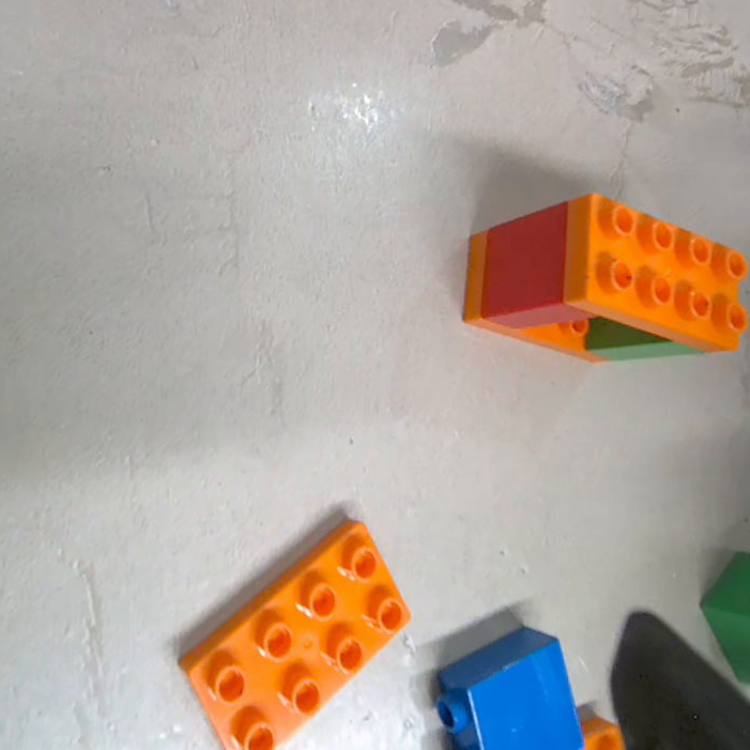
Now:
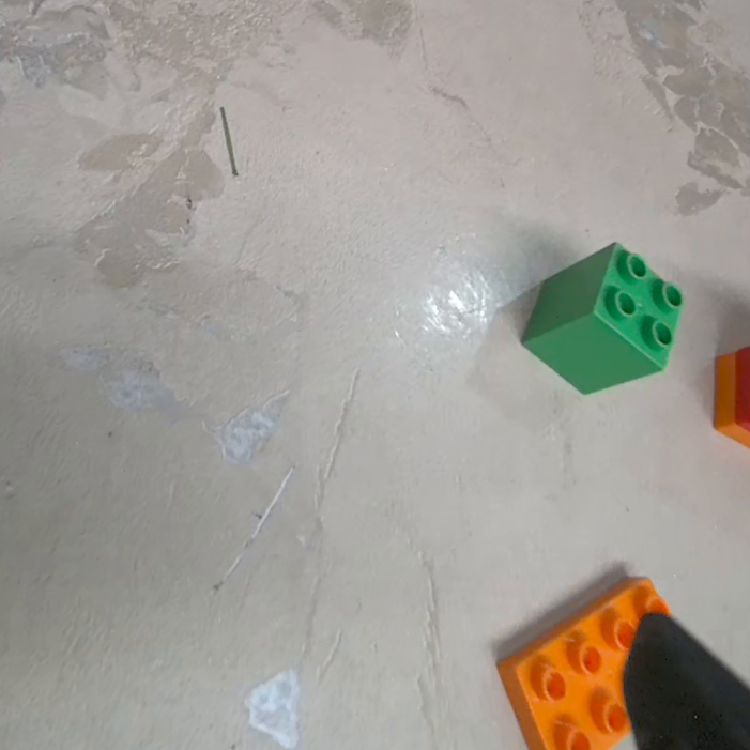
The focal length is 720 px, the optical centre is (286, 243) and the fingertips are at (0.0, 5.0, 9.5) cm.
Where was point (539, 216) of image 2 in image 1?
[248, 100]
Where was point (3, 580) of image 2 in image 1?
out of view
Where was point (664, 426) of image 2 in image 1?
[403, 331]
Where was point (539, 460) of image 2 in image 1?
[240, 410]
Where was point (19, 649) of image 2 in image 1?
out of view
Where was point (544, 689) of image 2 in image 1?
[218, 691]
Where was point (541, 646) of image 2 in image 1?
[228, 634]
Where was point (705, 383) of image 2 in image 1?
[456, 270]
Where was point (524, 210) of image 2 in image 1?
[227, 95]
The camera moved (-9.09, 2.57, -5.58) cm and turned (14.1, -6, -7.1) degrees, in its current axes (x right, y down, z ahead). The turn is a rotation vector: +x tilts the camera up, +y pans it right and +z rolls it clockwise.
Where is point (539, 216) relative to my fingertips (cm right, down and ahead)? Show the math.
In image 1: (248, 100)
Lens distortion: small
Without the rotation = (248, 100) rotated by (-14.1, 6, 7.1) degrees = (330, 280)
Shift in x = 330 - 539 = -209 px
Pixels from centre = 330 - 286 = 44 px
Depth = (focal length × move right - pixels from centre × move ahead) / shift = (720 × (-9.09) - 44 × (-5.58)) / (-209) = (-6544.8 - (-245.52)) / (-209) = -6299.28 / (-209) = 30.1 cm
Right of the camera = (x - centre x) × depth / focal length = (539 - 286) × 30.1 / 720 = 10.6 cm
Down from the camera = (y - centre y) × depth / focal length = (216 - 243) × 30.1 / 720 = -1.1 cm
From the fingertips = (right, down, depth) - fingertips = (10.6, -1.1, 30.1) - (0.0, 5.0, 9.5) = (10.6, -6.1, 20.6) cm
If I closed now, would that point be between the fingertips? no
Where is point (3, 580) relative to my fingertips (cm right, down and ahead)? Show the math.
In image 1: out of view, so can't triangulate
Estimated depth ≈ 18.5 cm
Right of the camera ≈ -7.3 cm
Down from the camera ≈ 8.1 cm
From the fingertips = (right, down, depth) - fingertips = (-7.3, 8.1, 18.5) - (0.0, 5.0, 9.5) = (-7.3, 3.1, 9.0) cm
If I closed now, would that point be between the fingertips? no
